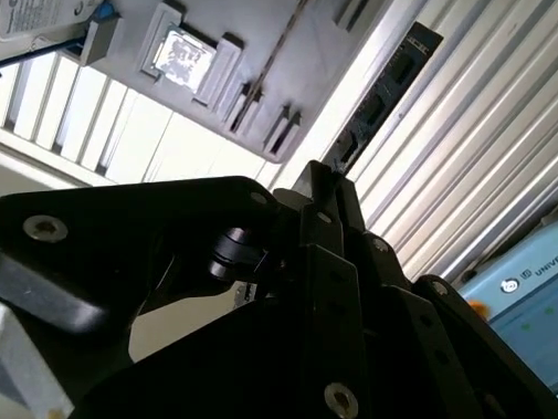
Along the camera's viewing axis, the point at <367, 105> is 14.9 cm out.
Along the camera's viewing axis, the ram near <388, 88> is 14.2 cm out.
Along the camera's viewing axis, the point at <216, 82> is 33.5 cm out.
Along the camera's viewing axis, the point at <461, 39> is 32.1 cm out.
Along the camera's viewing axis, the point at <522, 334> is 42.5 cm out.
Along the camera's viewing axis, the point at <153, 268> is 8.4 cm out.
